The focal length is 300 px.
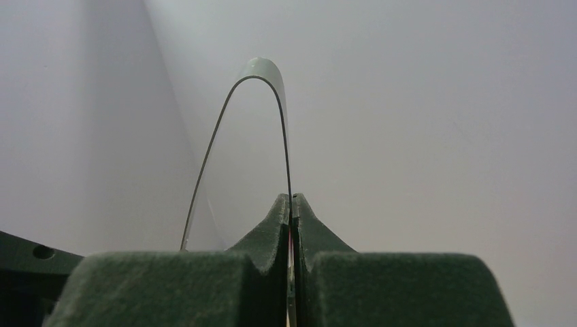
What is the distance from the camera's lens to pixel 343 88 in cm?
62.7

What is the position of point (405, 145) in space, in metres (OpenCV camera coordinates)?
(0.226, -0.047, 0.602)

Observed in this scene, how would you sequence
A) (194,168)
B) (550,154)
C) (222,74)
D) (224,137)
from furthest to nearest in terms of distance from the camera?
(194,168) > (224,137) > (222,74) > (550,154)

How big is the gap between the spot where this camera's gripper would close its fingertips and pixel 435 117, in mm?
494

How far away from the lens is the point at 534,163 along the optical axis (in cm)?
49.3

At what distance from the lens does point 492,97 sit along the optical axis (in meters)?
0.49

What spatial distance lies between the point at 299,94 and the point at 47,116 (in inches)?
21.94

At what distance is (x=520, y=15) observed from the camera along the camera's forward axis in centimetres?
43.4

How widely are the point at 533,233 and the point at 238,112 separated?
27.61 inches

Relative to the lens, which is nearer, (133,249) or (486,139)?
(486,139)

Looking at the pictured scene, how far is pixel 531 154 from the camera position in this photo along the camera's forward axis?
1.615 ft

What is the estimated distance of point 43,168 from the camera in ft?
2.09

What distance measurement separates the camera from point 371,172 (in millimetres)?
663

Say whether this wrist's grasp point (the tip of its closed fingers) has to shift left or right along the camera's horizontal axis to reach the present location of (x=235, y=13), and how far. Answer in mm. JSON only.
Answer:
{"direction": "left", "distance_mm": 139}

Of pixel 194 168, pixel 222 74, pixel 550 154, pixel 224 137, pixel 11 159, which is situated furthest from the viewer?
pixel 194 168

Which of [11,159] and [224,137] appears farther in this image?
[224,137]

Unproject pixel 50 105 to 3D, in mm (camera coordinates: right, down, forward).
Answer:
(-539, -138, 646)

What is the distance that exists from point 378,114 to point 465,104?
0.514ft

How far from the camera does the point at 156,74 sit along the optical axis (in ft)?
2.80

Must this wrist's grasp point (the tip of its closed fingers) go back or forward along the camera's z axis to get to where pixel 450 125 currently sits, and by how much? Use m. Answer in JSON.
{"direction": "forward", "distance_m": 0.393}

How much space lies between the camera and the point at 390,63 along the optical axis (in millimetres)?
559

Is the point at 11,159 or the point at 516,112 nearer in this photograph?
the point at 516,112

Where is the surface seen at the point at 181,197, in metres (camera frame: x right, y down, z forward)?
(-0.354, 0.092, 0.925)

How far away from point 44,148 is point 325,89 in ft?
2.06

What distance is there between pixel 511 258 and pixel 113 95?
978mm

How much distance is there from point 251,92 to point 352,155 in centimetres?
30.4

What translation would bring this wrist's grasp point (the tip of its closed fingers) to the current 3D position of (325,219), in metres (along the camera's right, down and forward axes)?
(0.084, 0.120, 0.632)
